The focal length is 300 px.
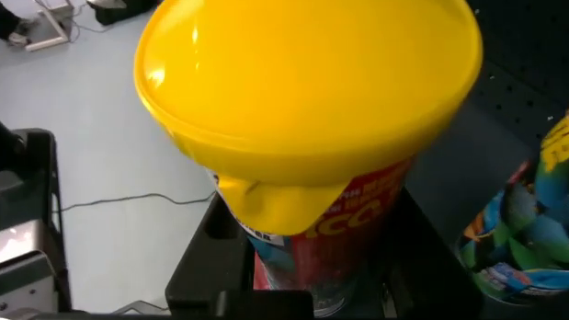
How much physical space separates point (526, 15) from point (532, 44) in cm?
2.7

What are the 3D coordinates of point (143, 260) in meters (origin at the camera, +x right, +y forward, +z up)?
(-0.512, 1.098, -0.368)

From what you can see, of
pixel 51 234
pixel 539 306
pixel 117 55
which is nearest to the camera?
pixel 539 306

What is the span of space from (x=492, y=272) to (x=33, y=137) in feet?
2.050

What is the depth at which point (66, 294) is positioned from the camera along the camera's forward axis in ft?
1.281

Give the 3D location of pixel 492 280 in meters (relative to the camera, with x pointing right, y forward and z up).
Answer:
(0.145, 0.213, -0.085)

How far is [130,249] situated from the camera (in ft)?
3.703

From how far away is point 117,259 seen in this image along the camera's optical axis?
111.3 centimetres

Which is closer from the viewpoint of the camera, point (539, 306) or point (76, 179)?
point (539, 306)

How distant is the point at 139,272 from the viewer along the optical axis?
1.075m

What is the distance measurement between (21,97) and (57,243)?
178.1 centimetres

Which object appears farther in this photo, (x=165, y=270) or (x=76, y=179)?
(x=76, y=179)

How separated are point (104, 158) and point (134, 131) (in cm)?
18.5

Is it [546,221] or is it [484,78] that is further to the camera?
[484,78]

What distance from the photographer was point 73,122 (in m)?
1.535

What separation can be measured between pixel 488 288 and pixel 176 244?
1.076m

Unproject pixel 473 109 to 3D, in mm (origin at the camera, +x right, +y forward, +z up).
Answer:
(216, 348, 57)

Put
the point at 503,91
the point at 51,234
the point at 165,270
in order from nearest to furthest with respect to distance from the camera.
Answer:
1. the point at 503,91
2. the point at 51,234
3. the point at 165,270

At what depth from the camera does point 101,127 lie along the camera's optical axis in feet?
4.917

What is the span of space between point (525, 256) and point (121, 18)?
2.349m

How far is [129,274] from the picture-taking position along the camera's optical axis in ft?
3.525

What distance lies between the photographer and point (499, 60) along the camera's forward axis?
314 mm

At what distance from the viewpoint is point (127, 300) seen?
1.021 meters
